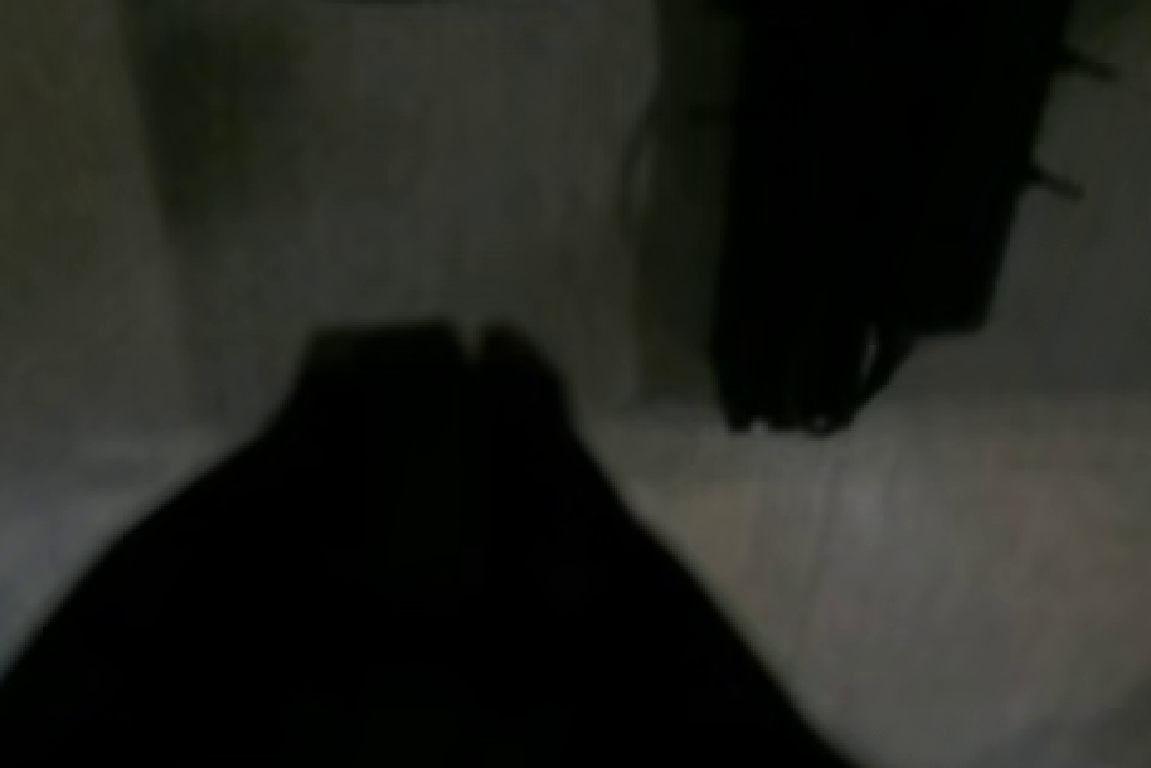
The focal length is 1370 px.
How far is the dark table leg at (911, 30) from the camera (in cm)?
53.1
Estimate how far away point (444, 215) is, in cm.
66.2
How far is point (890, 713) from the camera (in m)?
0.898
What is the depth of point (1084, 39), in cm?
59.1
